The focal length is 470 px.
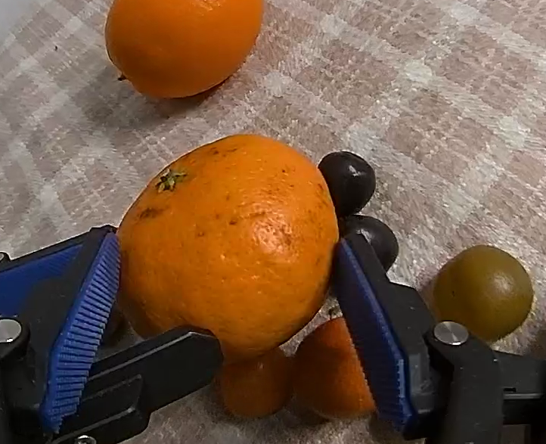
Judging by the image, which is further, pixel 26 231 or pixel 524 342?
pixel 26 231

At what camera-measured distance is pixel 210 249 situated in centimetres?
10.9

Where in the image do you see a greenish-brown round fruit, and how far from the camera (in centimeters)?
(484, 293), 12.9 centimeters

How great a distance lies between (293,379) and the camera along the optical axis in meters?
0.15

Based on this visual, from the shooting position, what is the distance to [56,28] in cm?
26.2

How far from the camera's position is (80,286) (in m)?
0.09

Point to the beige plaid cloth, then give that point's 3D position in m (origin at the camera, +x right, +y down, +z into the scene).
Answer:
(484, 39), at (0.094, -0.073, 0.176)

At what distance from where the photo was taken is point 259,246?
110mm

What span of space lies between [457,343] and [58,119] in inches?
8.95

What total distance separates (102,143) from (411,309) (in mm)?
177

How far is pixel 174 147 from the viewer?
206 mm

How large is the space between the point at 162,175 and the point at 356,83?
0.330 feet

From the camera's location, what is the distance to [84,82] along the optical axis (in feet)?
0.77

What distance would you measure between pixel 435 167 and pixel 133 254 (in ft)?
0.37

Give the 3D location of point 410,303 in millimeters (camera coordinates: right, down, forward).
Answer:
(29, 18, 95)

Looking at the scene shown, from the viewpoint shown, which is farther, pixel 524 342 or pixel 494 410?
pixel 524 342

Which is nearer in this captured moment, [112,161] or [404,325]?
[404,325]

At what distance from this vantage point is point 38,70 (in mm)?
251

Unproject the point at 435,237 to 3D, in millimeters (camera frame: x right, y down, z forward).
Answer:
(59, 7, 163)
